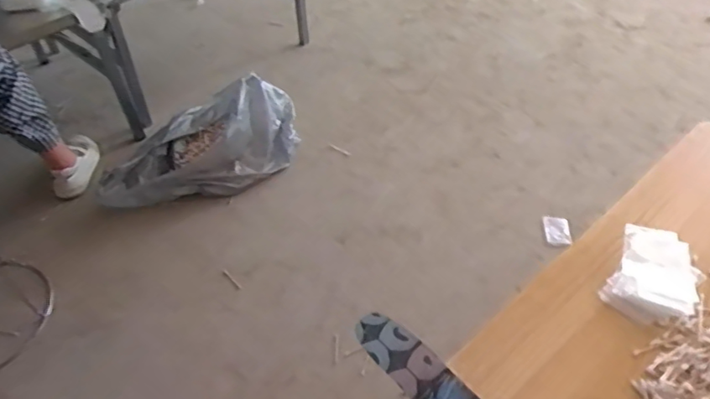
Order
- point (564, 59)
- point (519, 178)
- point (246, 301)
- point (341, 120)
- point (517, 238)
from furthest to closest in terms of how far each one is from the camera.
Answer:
point (564, 59) → point (341, 120) → point (519, 178) → point (517, 238) → point (246, 301)

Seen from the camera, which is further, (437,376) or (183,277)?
(183,277)

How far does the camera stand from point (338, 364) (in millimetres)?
1181

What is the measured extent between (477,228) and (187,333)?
29.98 inches

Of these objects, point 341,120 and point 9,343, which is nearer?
point 9,343

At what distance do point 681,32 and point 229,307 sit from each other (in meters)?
1.989

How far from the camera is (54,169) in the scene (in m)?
1.498

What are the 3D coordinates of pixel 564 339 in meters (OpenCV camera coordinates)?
(0.262, 0.176, 0.665)

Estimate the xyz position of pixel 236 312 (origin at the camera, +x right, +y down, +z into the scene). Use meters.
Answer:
(-0.280, 0.266, 1.253)

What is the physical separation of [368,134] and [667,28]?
1.313 metres

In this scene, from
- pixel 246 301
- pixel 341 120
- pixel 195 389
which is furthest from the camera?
pixel 341 120

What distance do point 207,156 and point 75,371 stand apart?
0.620 metres

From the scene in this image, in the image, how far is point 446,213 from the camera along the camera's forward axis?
4.747 ft

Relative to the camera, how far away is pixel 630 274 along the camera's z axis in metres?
0.702

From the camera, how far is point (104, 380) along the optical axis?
1.124m

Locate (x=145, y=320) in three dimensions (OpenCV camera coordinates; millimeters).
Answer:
(-478, 277, 1215)

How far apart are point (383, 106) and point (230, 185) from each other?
632 millimetres

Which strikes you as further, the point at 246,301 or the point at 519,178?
the point at 519,178

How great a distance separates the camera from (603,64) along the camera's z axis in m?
1.939

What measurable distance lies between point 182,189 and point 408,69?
3.199 feet

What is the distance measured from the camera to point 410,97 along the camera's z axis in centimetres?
189.4

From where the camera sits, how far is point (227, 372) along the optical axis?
1162 mm

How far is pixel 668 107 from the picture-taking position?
5.854ft
